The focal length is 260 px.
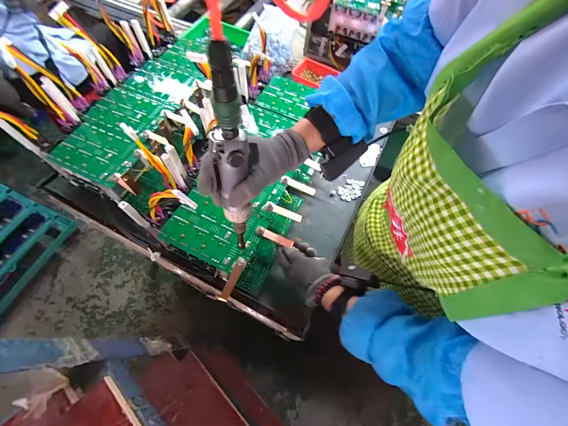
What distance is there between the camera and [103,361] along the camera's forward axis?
0.36 metres

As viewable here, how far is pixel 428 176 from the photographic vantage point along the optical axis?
223 mm

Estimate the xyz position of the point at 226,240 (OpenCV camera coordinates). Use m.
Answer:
(-0.109, 0.052, 0.490)

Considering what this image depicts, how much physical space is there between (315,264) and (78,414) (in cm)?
39.7

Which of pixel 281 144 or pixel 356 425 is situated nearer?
pixel 281 144

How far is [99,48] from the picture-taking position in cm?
60.5

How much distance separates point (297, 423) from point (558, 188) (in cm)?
125.7

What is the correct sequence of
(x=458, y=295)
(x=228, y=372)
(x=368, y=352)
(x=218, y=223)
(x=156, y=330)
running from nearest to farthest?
(x=458, y=295) < (x=368, y=352) < (x=218, y=223) < (x=228, y=372) < (x=156, y=330)

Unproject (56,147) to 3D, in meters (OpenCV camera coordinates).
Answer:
(-0.507, -0.146, 0.570)

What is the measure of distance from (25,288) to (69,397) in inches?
51.62

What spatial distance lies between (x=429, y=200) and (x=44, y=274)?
1697mm

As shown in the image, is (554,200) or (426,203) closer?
(554,200)

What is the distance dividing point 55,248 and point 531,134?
1.75 meters

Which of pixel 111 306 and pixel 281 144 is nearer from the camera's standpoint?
pixel 281 144

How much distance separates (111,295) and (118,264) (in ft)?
0.56

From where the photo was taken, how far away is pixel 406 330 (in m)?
0.34

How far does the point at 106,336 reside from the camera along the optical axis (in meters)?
1.15

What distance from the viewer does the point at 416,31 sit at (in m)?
0.29

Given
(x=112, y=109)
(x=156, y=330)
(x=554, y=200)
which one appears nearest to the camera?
(x=554, y=200)

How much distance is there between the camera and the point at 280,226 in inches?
23.75

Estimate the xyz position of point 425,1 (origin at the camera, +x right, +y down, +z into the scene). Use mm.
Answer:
(160, -240, 289)

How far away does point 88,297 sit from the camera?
1226mm

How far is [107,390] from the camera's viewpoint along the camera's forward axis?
33.3 centimetres
